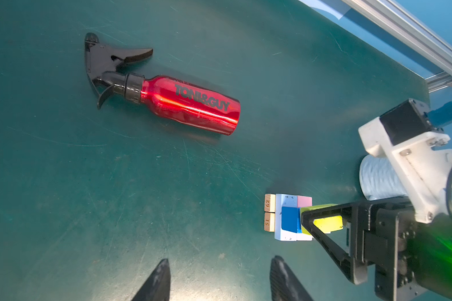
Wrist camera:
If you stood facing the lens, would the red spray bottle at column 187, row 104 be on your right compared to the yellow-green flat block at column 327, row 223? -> Yes
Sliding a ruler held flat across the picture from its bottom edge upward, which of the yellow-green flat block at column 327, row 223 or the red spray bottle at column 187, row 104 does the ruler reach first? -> The yellow-green flat block
